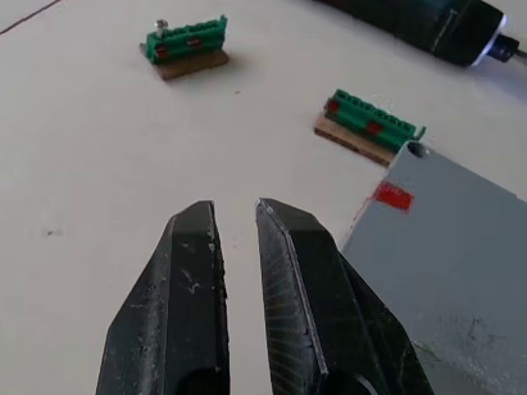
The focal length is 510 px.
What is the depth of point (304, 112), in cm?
27.1
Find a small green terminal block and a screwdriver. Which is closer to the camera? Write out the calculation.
Small green terminal block: pixel (366, 119), depth ≈ 25.4 cm
Screwdriver: pixel (440, 19), depth ≈ 31.9 cm
Comparison: 25.4 < 31.9
Answer: small green terminal block
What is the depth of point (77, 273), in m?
0.186
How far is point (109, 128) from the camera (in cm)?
23.7
